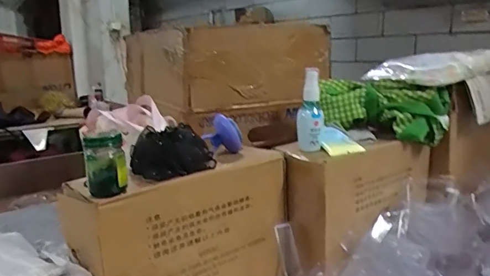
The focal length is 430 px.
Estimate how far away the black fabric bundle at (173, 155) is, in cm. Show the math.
Edges: (130, 162), (217, 162)
True size ≈ 11.3 cm
Apparent size = 217 - 130 = 87 px
Depth = focal length · true size / apparent size = 430 · 11.3 / 87 = 55.9 cm
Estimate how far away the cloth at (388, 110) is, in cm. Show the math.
Edges: (320, 102), (448, 118)
True size ≈ 21.4 cm
Apparent size = √((448 - 320)² + (118 - 102)²) = 129 px
Depth = focal length · true size / apparent size = 430 · 21.4 / 129 = 71.3 cm
